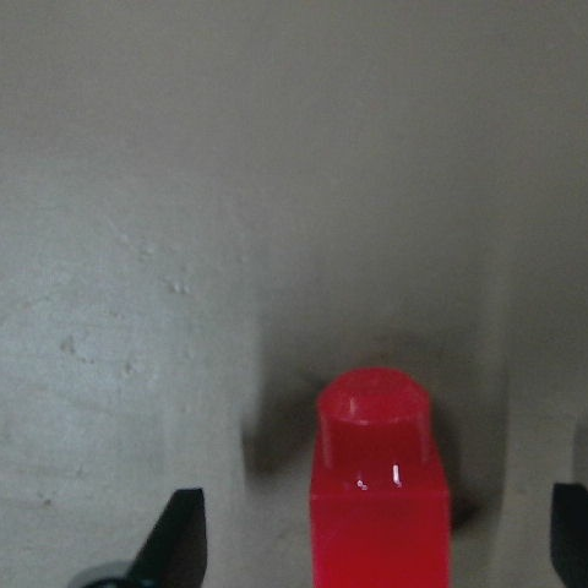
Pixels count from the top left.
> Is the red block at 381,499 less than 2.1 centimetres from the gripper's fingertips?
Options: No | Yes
No
